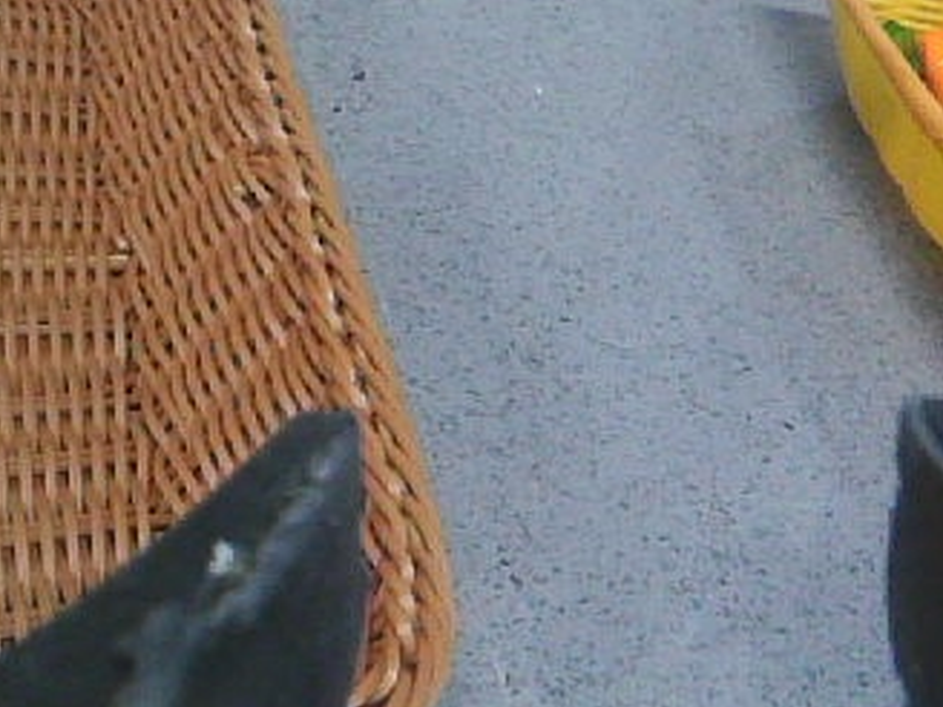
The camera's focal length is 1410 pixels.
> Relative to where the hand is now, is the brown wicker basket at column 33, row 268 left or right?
Left
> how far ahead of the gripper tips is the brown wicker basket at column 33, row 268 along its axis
About 8.9 inches
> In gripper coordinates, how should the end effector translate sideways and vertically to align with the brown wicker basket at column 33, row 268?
Left 5.6 inches / down 2.9 inches
